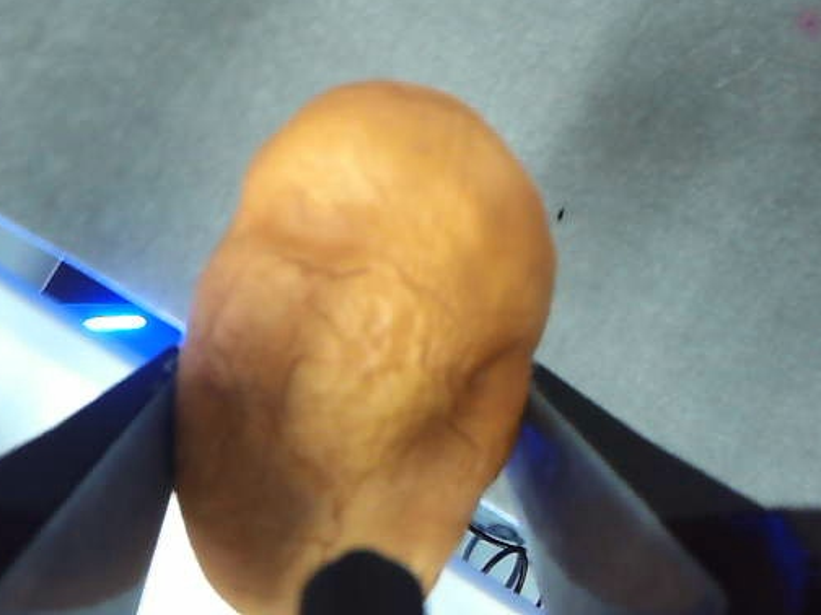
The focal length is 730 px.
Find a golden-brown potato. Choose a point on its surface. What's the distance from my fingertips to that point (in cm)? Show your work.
Where the fingertips would meet: at (352, 363), depth ~ 13.4 cm
Golden-brown potato: at (364, 324), depth ~ 9.0 cm
Forward = object depth - fingertip depth = 9.0 - 13.4 = -4.4 cm
Right of the fingertips ~ 0.1 cm
Down from the fingertips ~ -1.3 cm
Total distance = sqrt(forward**2 + right**2 + down**2) = sqrt((-4.4)**2 + 0.1**2 + (-1.3)**2) = 4.6 cm
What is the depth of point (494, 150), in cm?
10.7
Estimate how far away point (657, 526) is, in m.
0.079
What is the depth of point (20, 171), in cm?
35.2
